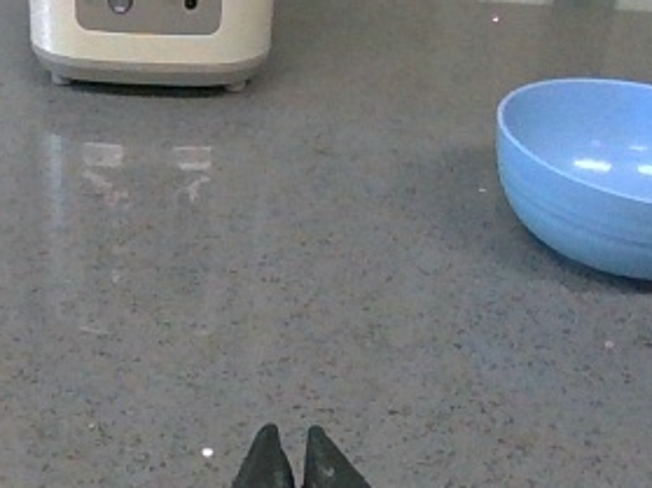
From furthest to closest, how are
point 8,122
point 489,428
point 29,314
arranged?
point 8,122, point 29,314, point 489,428

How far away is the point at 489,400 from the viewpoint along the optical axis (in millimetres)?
360

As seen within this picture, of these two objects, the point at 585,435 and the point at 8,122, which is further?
the point at 8,122

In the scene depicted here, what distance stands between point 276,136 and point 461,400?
245 mm

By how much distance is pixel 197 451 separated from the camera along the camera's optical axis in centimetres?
31.4

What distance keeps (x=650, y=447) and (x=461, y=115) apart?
306 millimetres

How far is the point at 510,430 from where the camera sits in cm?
34.5

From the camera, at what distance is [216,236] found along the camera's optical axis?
1.452ft

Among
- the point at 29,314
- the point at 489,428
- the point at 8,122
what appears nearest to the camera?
the point at 489,428

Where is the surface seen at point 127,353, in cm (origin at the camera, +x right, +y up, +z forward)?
(-7.7, -4.3, 35.6)

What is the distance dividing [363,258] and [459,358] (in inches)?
3.20

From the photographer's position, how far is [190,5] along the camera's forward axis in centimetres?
54.1

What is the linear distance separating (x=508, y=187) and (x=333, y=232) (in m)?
0.083

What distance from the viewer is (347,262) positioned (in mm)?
436

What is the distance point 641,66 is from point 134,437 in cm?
54.6

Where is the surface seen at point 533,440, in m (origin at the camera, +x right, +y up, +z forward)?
(0.073, -0.070, 0.343)

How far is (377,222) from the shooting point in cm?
47.3

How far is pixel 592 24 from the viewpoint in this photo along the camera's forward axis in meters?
0.818

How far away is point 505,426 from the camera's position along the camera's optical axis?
0.347 m

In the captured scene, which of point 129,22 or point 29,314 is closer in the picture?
point 29,314

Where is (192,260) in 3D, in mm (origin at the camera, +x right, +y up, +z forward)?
(-61, -8, 423)

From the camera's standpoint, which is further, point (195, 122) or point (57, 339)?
point (195, 122)

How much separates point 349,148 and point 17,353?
0.258 metres
